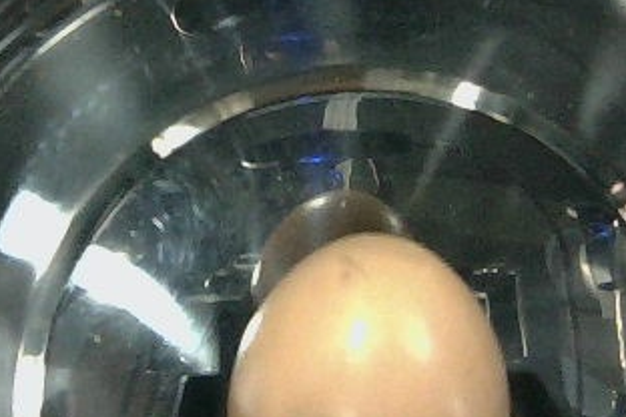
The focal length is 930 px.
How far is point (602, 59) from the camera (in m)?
0.17
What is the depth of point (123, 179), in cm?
17.9
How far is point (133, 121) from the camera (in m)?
0.18
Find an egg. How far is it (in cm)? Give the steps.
Position in the image: (366, 399)
Edge pixels: (229, 403), (508, 403)
Size in pixels = 508 - 229 = 279 px
Actual size ≈ 3.9 cm
Distance from the camera = focal length · actual size / size in pixels = 930 · 3.9 / 279 = 13.0 cm
